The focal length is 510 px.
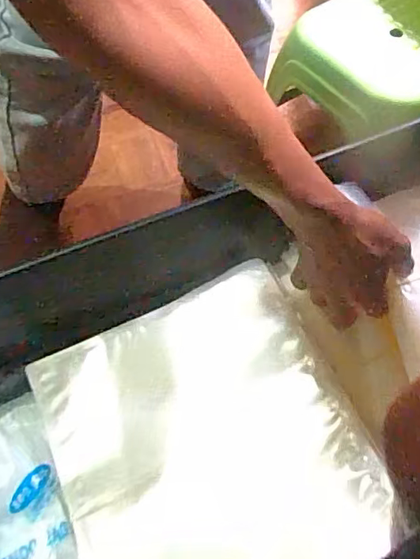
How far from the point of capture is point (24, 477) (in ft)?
1.820

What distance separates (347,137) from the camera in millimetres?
625

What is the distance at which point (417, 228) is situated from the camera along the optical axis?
1.834 ft

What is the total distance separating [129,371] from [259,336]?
0.133 m

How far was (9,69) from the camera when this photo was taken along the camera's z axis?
49.6cm

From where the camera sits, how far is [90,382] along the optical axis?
1.797 ft

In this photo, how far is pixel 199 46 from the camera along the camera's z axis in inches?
10.96

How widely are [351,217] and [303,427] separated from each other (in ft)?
0.716

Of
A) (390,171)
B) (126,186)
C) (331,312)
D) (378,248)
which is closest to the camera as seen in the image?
(378,248)

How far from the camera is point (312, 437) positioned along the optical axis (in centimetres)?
50.4

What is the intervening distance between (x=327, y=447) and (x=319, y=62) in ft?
1.503

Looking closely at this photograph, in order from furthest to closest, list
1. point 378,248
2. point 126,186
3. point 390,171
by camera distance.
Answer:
1. point 126,186
2. point 390,171
3. point 378,248

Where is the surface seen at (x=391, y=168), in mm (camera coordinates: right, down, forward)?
(217, -133, 574)

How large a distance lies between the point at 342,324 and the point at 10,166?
0.451 meters

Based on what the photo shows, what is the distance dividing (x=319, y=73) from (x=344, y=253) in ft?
1.075

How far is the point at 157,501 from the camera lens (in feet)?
1.702

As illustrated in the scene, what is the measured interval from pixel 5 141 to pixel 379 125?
1.493ft

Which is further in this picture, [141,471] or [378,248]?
[141,471]

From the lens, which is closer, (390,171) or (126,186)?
(390,171)

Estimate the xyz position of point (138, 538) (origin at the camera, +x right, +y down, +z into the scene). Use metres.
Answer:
(-0.054, 0.210, 0.508)

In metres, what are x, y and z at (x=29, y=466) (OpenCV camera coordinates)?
(-0.162, 0.163, 0.559)

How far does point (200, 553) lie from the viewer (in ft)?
1.625

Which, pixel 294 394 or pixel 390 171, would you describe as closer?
pixel 294 394
